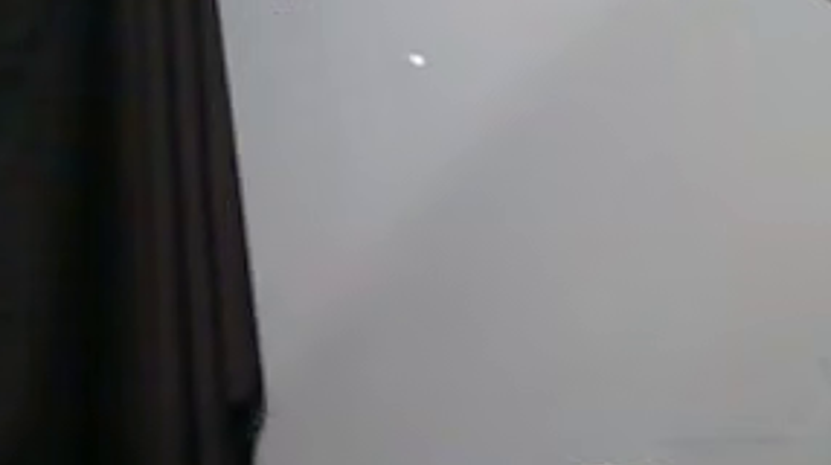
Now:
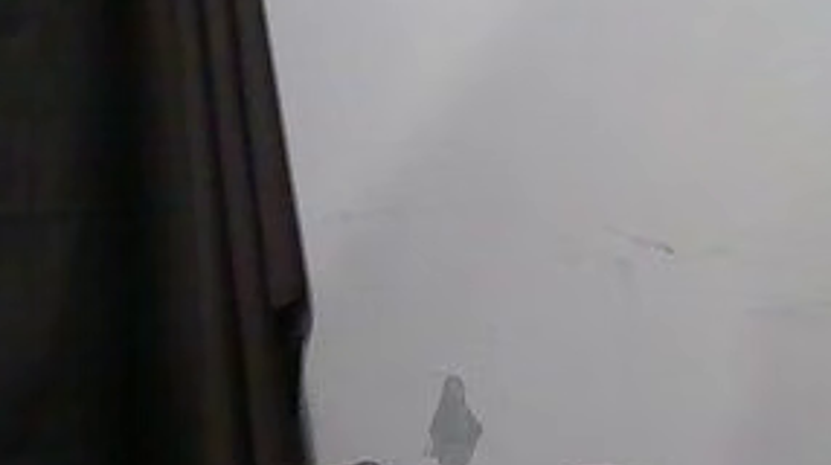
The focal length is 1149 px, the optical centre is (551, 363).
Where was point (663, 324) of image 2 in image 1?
[593, 446]
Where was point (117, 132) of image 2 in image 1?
[88, 236]
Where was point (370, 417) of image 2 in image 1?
out of view
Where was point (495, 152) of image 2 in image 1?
[445, 278]
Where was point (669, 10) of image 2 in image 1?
[604, 171]
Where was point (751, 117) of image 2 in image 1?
[673, 272]
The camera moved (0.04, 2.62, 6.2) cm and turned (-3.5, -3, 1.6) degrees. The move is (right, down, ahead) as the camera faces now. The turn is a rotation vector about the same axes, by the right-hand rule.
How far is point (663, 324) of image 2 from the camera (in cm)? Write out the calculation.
Same point in image 1: (593, 446)
Lens distortion: small
Corrected for the turn = (593, 446) rotated by (3.5, 3, -1.6) degrees = (655, 374)
Disparity in y = 374 − 324 = 50 px
Pixels from centre = 374 − 363 = 11 px
Depth = (focal length × move down − pixels from centre × move ahead) ÷ disparity = (1149 × 2.62 − 11 × 6.2) ÷ 50 = (3010.38 − 68.2) ÷ 50 = 2942.18 ÷ 50 = 58.8 cm
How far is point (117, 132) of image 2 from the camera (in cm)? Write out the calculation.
Same point in image 1: (88, 236)
Lens distortion: small
Corrected for the turn = (88, 236) rotated by (3.5, 3, -1.6) degrees = (149, 180)
Disparity in y = 180 − 132 = 48 px
Pixels from centre = 180 − 363 = -183 px
Depth = (focal length × move down − pixels from centre × move ahead) ÷ disparity = (1149 × 2.62 − (-183) × 6.2) ÷ 48 = (3010.38 − (-1134.6)) ÷ 48 = 4144.98 ÷ 48 = 86.4 cm
